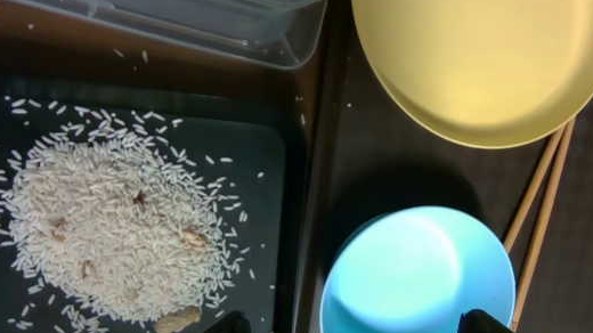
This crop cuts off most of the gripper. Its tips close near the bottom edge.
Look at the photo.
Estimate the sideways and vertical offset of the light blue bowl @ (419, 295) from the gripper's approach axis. 4.7 centimeters to the right and 10.5 centimeters down
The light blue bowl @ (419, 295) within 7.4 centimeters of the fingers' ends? No
